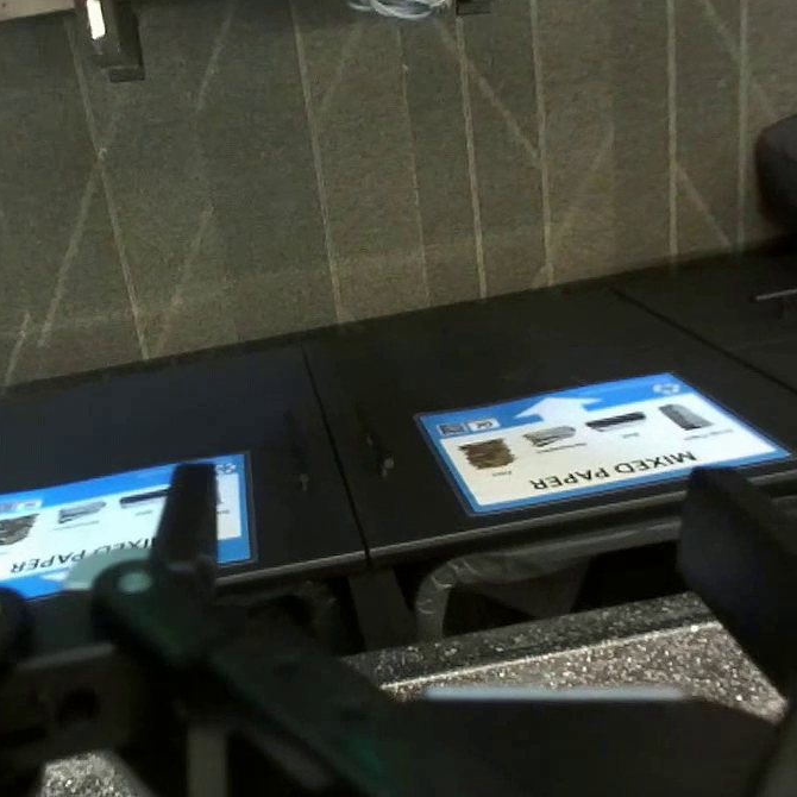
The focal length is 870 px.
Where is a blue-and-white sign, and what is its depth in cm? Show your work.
Position in the image: (565, 444)
Opposite edges: (445, 466), (731, 416)
Apparent size = sqrt((731 - 445)**2 + (466 - 416)**2) = 290 px
Actual size ~ 26.6 cm
Distance from the camera = focal length * actual size / apparent size = 870 * 26.6 / 290 = 79.8 cm
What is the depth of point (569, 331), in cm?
110.2
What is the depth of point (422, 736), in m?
0.078
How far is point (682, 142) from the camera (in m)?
1.249
